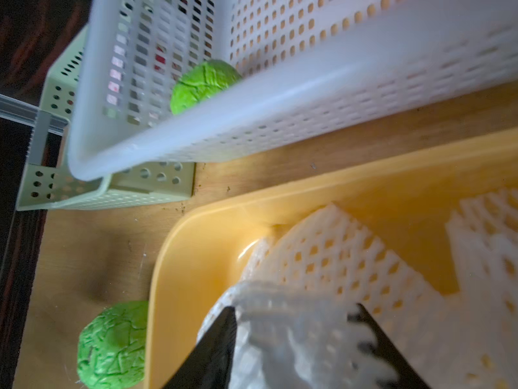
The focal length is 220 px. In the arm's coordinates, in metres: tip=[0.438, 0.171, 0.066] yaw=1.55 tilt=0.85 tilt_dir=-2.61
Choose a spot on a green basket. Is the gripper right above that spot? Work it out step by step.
Green basket: at (155, 182)
Spot straight below the gripper: (335, 292)
Offset right in the image ~ -0.157 m
Offset up in the image ~ 0.082 m
Image right, in the arm's axes = (cos(yaw), sin(yaw)) = (cos(1.55), sin(1.55)) = (0.021, 1.000)
Image up, in the arm's axes = (-sin(yaw), cos(yaw)) = (-1.000, 0.021)
Move = offset right * image right + offset up * image up = -0.157 * (0.021, 1.000) + 0.082 * (-1.000, 0.021) = (-0.085, -0.155) m
Goal = tip + move = (0.438, 0.171) + (-0.085, -0.155) = (0.353, 0.016) m
Length of the move = sqrt((-0.085)**2 + (-0.155)**2) = 0.177 m
Lined up (within 0.02 m)? 0.177 >= 0.02, so no
